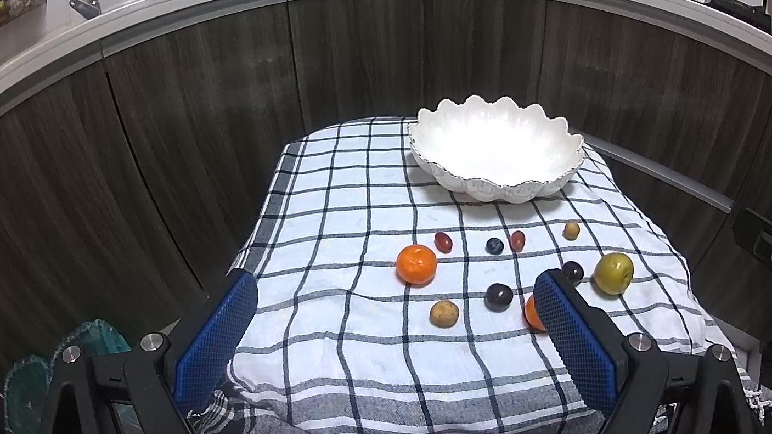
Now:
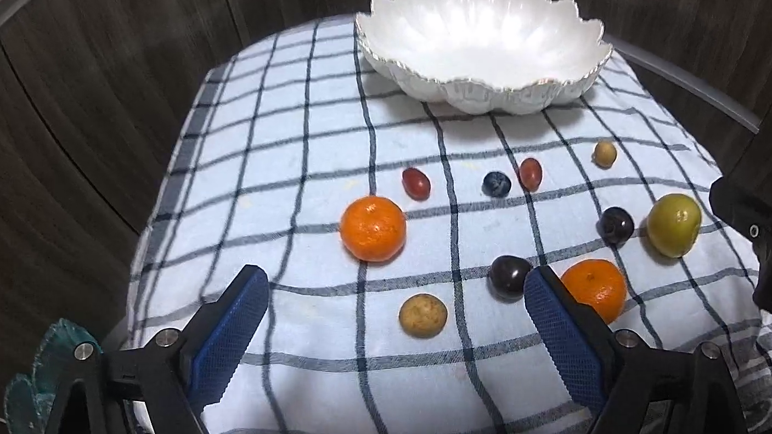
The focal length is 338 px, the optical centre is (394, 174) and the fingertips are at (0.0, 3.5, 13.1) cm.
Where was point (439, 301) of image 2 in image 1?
[455, 305]
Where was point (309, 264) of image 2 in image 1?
[372, 283]
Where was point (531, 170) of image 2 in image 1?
[518, 239]
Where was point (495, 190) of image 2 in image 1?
[493, 249]
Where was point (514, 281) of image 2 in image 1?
[500, 298]
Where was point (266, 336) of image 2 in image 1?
[342, 323]
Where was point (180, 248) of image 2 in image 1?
[275, 267]
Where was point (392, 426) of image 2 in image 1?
[421, 375]
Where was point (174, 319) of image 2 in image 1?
[270, 310]
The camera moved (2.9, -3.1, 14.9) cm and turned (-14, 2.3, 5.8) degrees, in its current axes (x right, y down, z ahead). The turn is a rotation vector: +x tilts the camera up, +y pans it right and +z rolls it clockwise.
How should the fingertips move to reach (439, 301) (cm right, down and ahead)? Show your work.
In image 1: (455, 305)
Lens distortion: small
With the camera's turn undone = (455, 305) rotated by (14, -2.3, -5.8) degrees = (446, 211)
Parallax in y = 211 - 301 = -90 px
Pixels from centre = 211 - 174 = 37 px
Depth = (focal length * move down - pixels from centre * move ahead) / parallax = (338 * (-3.1) - 37 * 14.9) / (-90) = (-1047.8 - 551.3) / (-90) = -1599.1 / (-90) = 17.8 cm
Right of the camera ≈ 2.5 cm
Down from the camera ≈ 7.1 cm
Offset = (right, down, depth) - fingertips = (2.5, 7.1, 17.8) - (0.0, 3.5, 13.1) = (2.5, 3.6, 4.7) cm
Would the fingertips close on that exact spot? no
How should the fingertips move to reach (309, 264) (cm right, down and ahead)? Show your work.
In image 1: (372, 283)
Lens distortion: small
With the camera's turn undone = (372, 283) rotated by (14, -2.3, -5.8) degrees = (366, 199)
Parallax in y = 199 - 264 = -65 px
Pixels from centre = 199 - 174 = 25 px
Depth = (focal length * move down - pixels from centre * move ahead) / parallax = (338 * (-3.1) - 25 * 14.9) / (-65) = (-1047.8 - 372.5) / (-65) = -1420.3 / (-65) = 21.9 cm
Right of the camera ≈ -5.8 cm
Down from the camera ≈ 6.0 cm
Offset = (right, down, depth) - fingertips = (-5.8, 6.0, 21.9) - (0.0, 3.5, 13.1) = (-5.8, 2.5, 8.8) cm
Would the fingertips close on that exact spot? no
